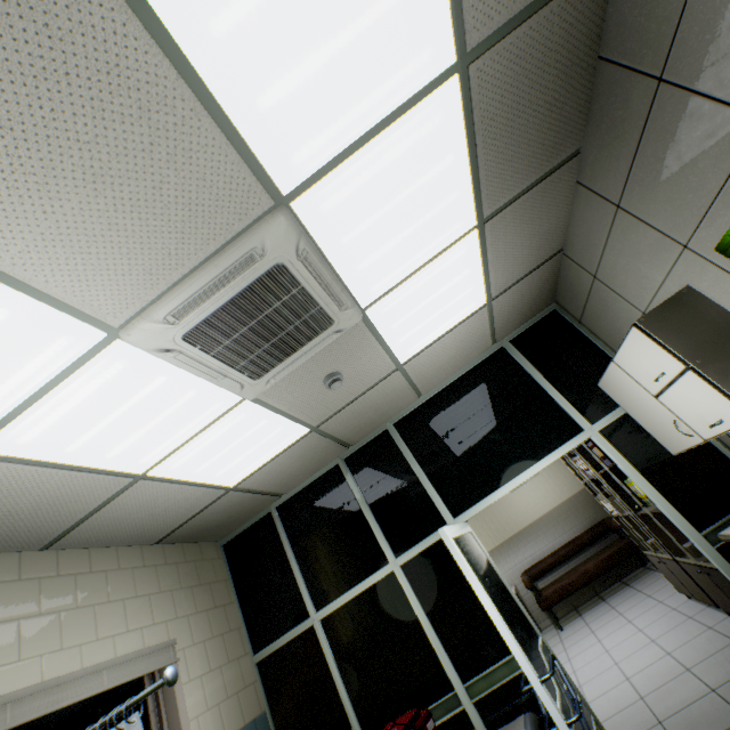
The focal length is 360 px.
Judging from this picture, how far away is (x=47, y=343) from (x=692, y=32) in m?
3.07

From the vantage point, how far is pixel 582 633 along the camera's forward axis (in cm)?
575

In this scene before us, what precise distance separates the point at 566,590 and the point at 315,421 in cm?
627

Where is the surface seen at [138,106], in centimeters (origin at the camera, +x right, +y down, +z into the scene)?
(-74, -84, 119)

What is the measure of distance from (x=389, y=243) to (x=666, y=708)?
446 cm

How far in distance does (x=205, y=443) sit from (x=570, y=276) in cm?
353

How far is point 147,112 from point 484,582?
3349 mm

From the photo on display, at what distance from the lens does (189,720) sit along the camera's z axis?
2906 millimetres

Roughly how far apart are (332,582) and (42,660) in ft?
7.50

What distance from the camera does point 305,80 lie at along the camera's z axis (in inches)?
53.7

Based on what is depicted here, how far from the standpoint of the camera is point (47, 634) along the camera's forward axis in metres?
2.48

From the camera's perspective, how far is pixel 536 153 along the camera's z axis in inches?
88.0

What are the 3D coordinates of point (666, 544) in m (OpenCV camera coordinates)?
(3.36, 2.00, 4.06)

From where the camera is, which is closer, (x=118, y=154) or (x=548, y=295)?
(x=118, y=154)

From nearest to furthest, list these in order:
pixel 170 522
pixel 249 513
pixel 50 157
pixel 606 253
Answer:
pixel 50 157 < pixel 606 253 < pixel 170 522 < pixel 249 513

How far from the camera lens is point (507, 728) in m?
2.57

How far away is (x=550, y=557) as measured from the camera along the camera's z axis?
7469 millimetres

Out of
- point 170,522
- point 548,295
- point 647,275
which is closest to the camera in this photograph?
point 647,275

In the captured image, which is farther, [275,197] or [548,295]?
[548,295]

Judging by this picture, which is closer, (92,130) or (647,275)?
(92,130)

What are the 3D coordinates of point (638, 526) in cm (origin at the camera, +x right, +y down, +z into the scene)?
(382, 226, 511)

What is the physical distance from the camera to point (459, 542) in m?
2.93

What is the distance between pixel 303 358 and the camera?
2.49m
